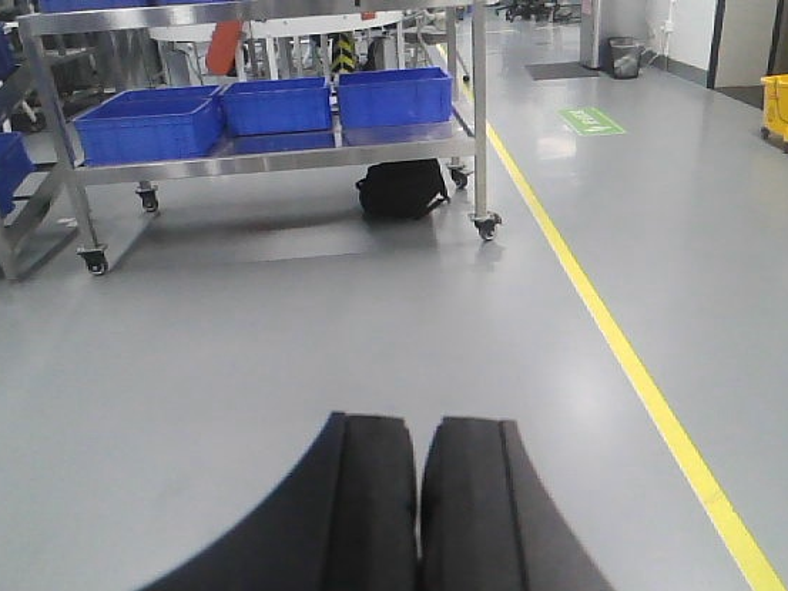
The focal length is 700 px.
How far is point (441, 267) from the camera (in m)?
2.38
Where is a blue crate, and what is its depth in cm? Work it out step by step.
Pixel: (396, 96)
Edge pixels: (340, 101), (450, 93)
Size in pixels = √((450 − 340)² + (101 − 93)²) = 110 px
Physical size ≈ 41.8 cm
Distance = focal length × physical size ÷ size in pixels = 700 × 41.8 ÷ 110 = 266.0 cm
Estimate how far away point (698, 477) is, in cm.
143.2
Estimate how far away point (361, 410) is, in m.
1.67
